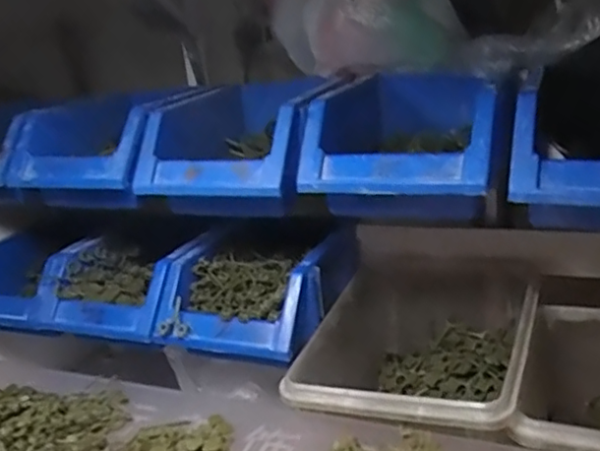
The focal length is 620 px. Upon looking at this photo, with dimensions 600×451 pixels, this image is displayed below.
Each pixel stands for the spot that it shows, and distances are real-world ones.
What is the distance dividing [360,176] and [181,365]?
298 mm

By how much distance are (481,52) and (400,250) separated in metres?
0.19

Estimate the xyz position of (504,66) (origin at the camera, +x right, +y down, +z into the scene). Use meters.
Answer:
(0.155, -0.121, 0.468)

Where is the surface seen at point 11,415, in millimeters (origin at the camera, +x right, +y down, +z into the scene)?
(-203, 133, 432)

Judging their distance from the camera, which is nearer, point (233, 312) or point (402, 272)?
point (233, 312)

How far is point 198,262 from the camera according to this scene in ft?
1.73

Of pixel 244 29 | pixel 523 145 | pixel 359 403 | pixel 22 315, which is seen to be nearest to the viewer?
pixel 523 145

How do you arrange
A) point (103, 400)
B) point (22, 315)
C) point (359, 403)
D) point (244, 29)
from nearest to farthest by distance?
point (359, 403) < point (103, 400) < point (22, 315) < point (244, 29)

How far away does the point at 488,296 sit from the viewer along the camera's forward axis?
1.853ft

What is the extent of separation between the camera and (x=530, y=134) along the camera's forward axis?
0.36 metres

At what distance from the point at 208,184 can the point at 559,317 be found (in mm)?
296

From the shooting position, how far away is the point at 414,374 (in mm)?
550

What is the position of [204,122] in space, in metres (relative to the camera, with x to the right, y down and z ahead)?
(-0.084, -0.090, 0.539)

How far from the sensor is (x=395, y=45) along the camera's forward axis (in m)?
0.52

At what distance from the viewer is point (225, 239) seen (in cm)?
57.2

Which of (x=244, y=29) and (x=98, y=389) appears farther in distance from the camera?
(x=244, y=29)

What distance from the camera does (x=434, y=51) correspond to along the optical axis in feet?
1.66

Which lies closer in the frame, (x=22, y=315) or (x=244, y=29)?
(x=22, y=315)

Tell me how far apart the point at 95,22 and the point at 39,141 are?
52.0cm

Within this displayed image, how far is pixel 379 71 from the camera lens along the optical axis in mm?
525

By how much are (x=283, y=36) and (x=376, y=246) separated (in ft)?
0.70

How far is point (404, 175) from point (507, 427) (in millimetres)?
166

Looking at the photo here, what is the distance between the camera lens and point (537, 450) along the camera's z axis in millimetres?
370
